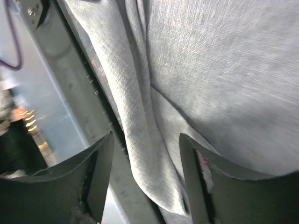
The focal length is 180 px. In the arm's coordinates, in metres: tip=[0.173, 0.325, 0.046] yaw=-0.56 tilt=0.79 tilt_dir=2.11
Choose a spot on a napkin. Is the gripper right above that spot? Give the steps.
Napkin: at (224, 70)
Spot straight below the gripper: (173, 118)
Error right in the image ~ 0.037 m
Error up in the image ~ 0.055 m
Image right, in the arm's axes = (cos(yaw), sin(yaw)) = (cos(-0.56), sin(-0.56)) = (0.847, -0.531)
Image up, in the arm's axes = (-sin(yaw), cos(yaw)) = (0.531, 0.847)
Move = error right * image right + error up * image up = 0.037 * (0.847, -0.531) + 0.055 * (0.531, 0.847) = (0.061, 0.027) m
New position = tip + move = (0.173, 0.325) + (0.061, 0.027) = (0.234, 0.352) m
Length of the move = sqrt(0.061**2 + 0.027**2) = 0.067 m
Lined up (within 0.02 m)? 0.067 >= 0.02, so no
